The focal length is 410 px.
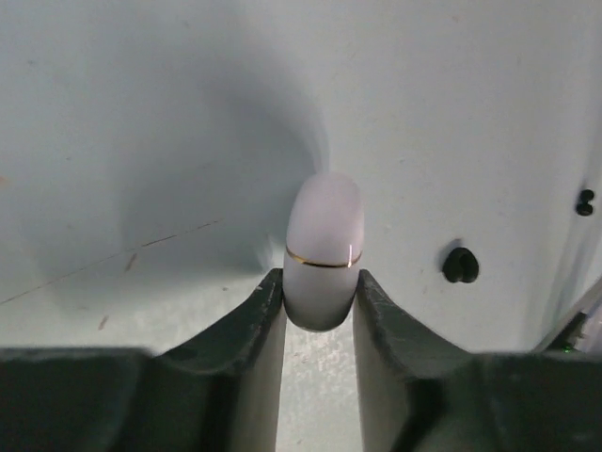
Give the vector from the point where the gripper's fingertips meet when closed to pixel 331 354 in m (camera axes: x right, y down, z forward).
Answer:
(0.008, 0.046, 0.054)

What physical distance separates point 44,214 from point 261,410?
0.237ft

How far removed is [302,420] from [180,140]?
15.7 cm

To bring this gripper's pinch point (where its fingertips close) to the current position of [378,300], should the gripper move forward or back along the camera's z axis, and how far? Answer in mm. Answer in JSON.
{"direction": "back", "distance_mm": 40}

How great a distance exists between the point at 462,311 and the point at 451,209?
10.1cm

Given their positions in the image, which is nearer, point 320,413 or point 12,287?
point 12,287

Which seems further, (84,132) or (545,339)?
(545,339)

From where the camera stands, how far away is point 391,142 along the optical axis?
0.581 ft

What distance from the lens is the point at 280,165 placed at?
14.4 centimetres

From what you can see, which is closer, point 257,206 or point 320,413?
point 257,206

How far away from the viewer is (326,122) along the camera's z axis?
15.0cm

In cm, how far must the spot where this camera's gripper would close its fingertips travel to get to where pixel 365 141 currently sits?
6.0

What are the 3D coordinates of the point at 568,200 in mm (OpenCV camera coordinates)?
(254, -24, 366)

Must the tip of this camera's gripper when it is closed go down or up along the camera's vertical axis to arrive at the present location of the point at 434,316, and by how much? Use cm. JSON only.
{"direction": "down", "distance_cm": 4.1}

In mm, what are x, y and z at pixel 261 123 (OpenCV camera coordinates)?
(-13, -33, 133)

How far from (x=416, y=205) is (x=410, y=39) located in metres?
0.080

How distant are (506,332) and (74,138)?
0.402m

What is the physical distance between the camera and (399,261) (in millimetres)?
214

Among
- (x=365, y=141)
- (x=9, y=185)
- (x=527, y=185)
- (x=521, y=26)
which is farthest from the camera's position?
(x=527, y=185)

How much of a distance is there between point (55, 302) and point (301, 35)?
0.108m

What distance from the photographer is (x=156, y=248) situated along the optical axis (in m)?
0.126

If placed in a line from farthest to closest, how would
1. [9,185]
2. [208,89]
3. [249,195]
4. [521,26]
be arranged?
[521,26] > [249,195] > [208,89] > [9,185]

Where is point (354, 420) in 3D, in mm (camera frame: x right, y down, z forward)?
(33, 118, 244)

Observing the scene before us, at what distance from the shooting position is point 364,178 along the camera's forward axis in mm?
174

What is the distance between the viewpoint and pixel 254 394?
2.84 inches

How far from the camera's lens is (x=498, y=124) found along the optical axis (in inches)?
9.12

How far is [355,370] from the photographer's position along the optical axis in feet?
0.733
